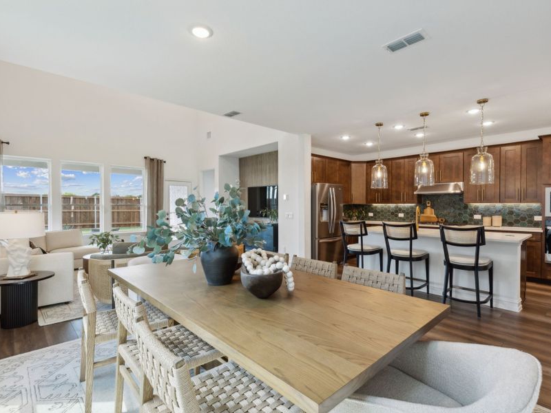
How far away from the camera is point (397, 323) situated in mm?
1213

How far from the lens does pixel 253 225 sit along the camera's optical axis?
5.88 ft

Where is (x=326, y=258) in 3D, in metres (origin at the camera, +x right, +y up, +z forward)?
(1.00, -1.00, 5.64)

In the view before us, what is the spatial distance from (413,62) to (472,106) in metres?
1.77

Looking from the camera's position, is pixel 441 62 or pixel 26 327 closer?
pixel 441 62

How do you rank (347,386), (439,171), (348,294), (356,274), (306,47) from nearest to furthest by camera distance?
(347,386)
(348,294)
(356,274)
(306,47)
(439,171)

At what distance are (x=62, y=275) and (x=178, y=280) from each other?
9.14 ft

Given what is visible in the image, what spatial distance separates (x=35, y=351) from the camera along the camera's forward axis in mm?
2658

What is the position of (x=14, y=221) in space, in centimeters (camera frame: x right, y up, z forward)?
(-254, -15, 296)

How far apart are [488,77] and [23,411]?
4525 millimetres

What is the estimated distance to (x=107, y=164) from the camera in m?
7.25

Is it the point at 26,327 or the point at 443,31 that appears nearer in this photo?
the point at 443,31

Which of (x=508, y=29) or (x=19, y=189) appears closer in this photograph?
(x=508, y=29)

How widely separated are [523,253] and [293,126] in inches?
138

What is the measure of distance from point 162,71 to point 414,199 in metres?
5.41

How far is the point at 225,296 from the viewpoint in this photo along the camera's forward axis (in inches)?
62.7

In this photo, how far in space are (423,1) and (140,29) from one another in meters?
1.86

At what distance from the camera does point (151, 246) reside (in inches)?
65.2

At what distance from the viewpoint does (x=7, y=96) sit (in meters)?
6.08

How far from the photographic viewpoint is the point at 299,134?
5.18 meters

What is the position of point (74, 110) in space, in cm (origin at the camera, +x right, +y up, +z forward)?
(-453, 217, 683)

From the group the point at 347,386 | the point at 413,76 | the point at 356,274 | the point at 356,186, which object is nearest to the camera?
the point at 347,386

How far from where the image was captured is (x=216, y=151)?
7.68 m
